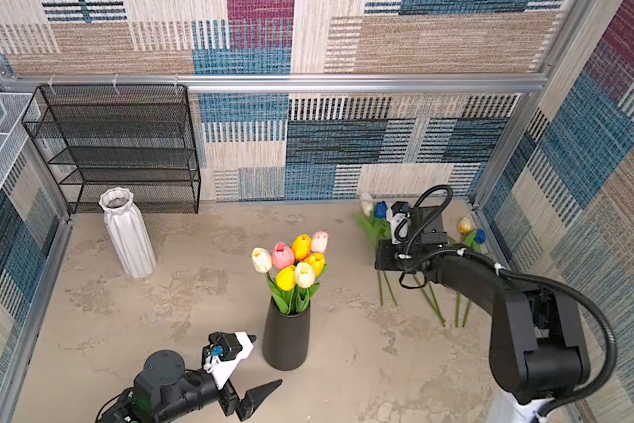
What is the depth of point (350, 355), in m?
0.945
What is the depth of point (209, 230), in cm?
118.4
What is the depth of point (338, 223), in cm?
120.1
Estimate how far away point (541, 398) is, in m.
0.546
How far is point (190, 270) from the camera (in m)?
1.093
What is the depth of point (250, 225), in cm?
118.8
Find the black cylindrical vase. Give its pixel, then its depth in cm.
(291, 333), 88.6 cm
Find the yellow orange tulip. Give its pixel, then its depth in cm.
(301, 244), 72.2 cm
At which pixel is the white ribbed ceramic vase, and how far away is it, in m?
(143, 262), 1.043 m
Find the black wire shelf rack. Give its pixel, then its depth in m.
(154, 161), 1.173 m
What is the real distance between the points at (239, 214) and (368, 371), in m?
0.532
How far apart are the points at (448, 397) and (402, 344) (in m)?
0.139
